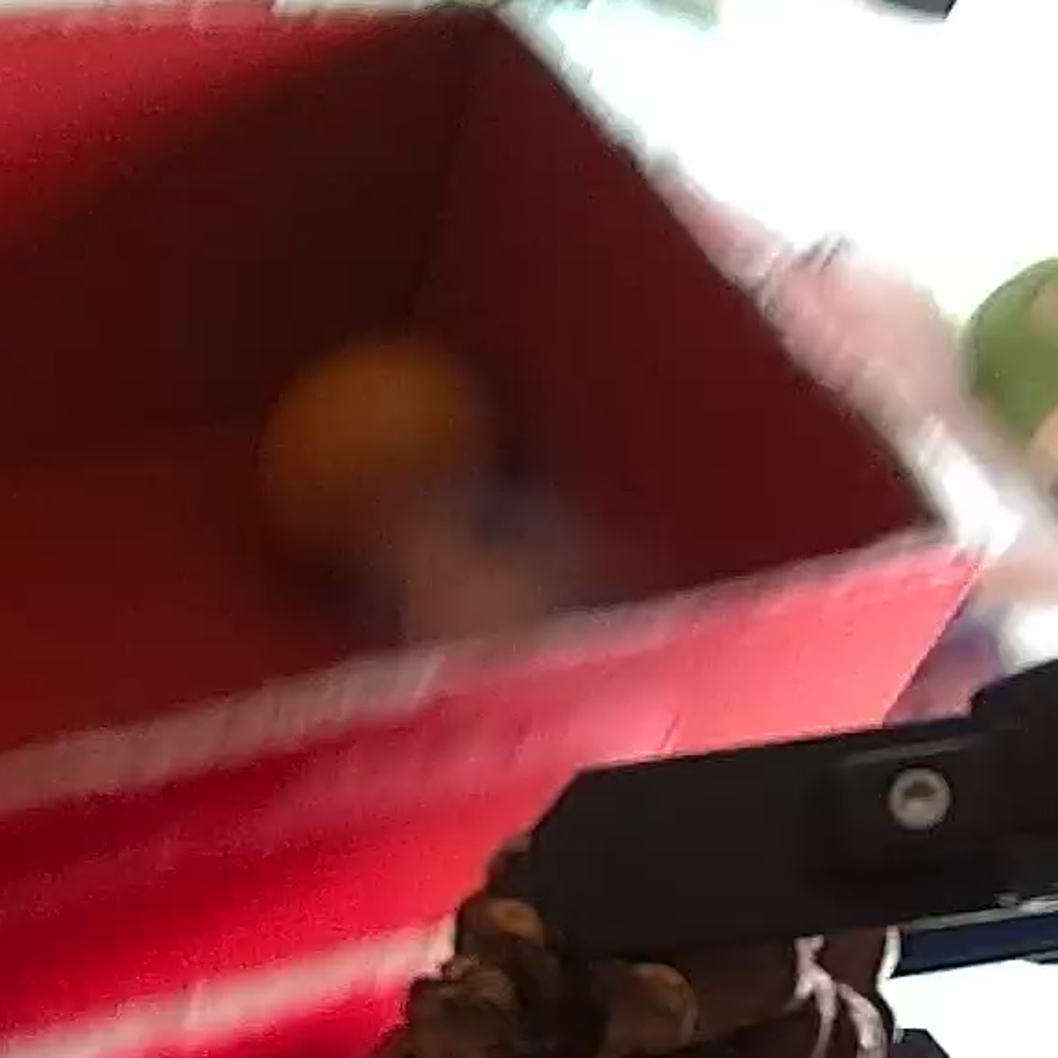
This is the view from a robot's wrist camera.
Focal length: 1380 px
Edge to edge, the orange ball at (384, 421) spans 0.06 metres.
